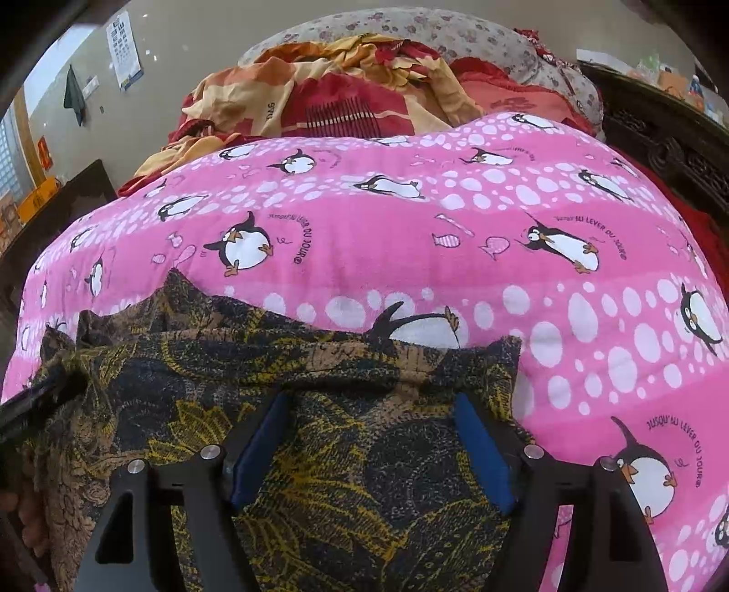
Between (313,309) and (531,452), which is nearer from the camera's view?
(531,452)

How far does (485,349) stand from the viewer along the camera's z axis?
0.334ft

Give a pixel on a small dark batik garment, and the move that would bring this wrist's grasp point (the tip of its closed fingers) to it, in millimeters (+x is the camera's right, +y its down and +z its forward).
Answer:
(318, 446), offset (-19, 10, -36)

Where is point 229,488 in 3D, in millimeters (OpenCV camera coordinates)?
(-36, 44, 58)

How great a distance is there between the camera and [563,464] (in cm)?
5.9

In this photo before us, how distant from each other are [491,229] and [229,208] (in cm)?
18.2

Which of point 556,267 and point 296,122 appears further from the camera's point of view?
point 296,122

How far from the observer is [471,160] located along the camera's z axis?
0.705 feet

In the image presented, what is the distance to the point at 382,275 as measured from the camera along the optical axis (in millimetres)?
130

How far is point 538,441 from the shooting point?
93 mm

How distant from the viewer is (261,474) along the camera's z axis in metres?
0.075

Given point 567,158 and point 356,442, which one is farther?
point 567,158

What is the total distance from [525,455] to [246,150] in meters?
0.383

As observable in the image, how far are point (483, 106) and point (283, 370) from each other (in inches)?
26.34

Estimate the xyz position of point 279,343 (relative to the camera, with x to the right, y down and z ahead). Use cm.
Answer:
(-3.4, 0.9, 10.6)

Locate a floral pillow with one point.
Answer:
(433, 32)

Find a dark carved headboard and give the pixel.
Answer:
[674, 150]

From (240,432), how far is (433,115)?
62.0cm

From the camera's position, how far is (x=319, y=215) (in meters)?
0.157

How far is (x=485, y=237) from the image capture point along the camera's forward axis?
0.141 meters

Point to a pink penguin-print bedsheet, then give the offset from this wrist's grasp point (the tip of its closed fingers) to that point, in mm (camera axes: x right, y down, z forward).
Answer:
[410, 237], offset (21, -79, 12)
